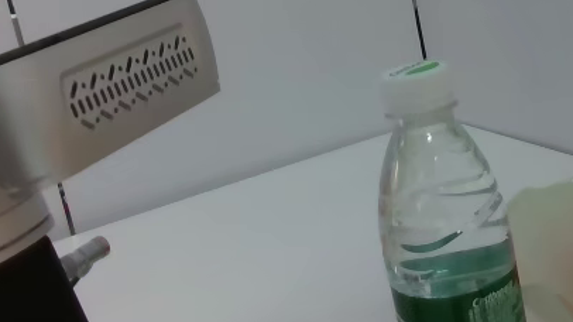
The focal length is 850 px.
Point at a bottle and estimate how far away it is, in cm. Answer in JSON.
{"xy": [442, 221], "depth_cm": 37.0}
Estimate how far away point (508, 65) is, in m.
0.823
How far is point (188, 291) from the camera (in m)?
0.634
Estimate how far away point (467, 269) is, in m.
0.370
